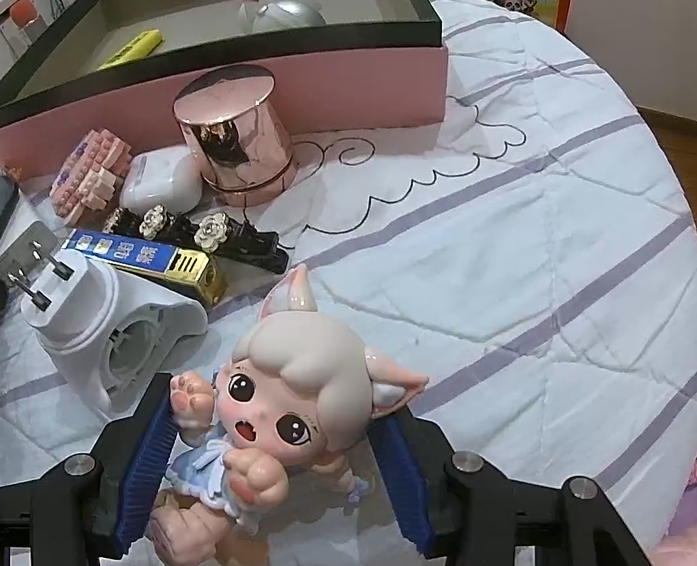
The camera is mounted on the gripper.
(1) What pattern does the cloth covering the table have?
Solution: greyish-purple stripes
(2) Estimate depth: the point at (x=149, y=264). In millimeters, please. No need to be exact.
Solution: 151 mm
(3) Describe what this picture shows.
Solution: A gripper's two jaws are on either side of a small doll with pointed ears on a cloth-covered table, with a pink box, a shiny rose-gold tin, a plug adapter and other small items nearby.
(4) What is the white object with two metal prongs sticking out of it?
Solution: It is a plug adapter.
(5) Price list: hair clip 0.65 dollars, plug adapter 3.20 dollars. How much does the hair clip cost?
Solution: 0.65 dollars
